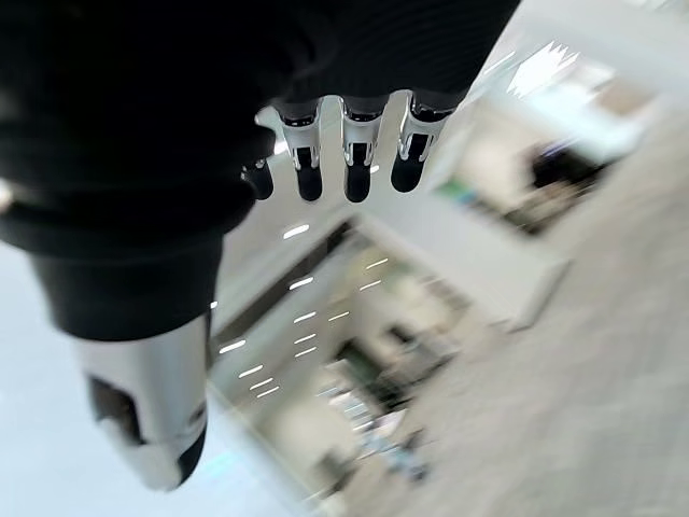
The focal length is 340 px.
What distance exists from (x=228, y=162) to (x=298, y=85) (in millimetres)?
29

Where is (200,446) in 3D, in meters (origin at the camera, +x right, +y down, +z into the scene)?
(-0.046, 0.062, 0.125)

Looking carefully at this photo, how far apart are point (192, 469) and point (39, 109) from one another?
0.127 meters

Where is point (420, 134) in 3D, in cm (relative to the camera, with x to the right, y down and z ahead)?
(3.3, -5.0, 12.1)

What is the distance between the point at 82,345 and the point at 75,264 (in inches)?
1.99

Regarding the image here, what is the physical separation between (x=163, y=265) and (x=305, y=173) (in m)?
0.097

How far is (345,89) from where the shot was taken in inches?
3.07

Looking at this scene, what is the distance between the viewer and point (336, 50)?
0.061m

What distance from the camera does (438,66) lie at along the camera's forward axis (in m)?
0.069

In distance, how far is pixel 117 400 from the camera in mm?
98

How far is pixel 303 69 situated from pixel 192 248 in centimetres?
3.7

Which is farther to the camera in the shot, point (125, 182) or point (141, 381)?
point (141, 381)

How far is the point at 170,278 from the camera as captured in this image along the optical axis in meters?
0.061

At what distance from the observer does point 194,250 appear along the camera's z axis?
2.36 inches

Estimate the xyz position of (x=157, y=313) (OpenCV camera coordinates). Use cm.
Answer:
(-3.2, 0.7, 6.4)

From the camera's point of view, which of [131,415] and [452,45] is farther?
[131,415]

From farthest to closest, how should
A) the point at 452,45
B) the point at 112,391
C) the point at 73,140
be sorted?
the point at 112,391 → the point at 452,45 → the point at 73,140

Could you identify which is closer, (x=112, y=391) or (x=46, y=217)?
(x=46, y=217)

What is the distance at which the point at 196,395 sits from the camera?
0.108 metres

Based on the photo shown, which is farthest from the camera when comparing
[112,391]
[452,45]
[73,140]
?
[112,391]

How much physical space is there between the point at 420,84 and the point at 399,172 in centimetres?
8.9

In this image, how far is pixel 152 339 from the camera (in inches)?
2.81

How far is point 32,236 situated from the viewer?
1.82 inches
